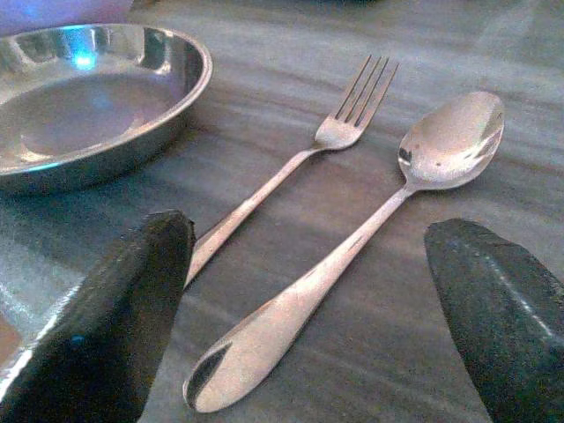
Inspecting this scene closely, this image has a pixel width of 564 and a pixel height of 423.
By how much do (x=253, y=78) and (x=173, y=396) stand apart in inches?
8.05

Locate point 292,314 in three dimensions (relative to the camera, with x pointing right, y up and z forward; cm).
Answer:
(0.3, -3.8, 12.3)

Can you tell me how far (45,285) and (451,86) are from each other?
25.7 centimetres

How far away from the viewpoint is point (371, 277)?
0.446ft

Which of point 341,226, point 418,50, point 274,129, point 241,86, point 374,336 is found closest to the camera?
point 374,336

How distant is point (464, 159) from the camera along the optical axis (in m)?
0.16

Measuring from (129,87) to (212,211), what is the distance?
0.13 metres

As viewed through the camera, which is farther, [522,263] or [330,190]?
[330,190]

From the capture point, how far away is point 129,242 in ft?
0.24

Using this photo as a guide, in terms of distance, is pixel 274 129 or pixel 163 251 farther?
pixel 274 129

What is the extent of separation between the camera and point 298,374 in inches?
4.42

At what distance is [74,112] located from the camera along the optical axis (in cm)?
22.3

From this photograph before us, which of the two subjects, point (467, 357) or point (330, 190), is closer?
point (467, 357)

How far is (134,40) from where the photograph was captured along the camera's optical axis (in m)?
0.24

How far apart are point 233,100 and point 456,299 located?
186mm

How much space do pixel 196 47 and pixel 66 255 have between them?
0.14 metres

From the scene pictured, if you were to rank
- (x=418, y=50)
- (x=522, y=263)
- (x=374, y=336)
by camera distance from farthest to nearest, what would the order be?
(x=418, y=50), (x=374, y=336), (x=522, y=263)

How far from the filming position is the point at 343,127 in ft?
0.67

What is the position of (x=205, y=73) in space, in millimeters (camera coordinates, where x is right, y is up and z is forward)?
(-40, 69, 186)

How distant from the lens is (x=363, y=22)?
32.7cm

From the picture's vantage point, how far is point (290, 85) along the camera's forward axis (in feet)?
0.80

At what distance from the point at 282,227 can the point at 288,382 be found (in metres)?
0.06

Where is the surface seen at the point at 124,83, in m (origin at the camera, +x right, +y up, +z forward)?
(-0.107, 0.082, 0.239)
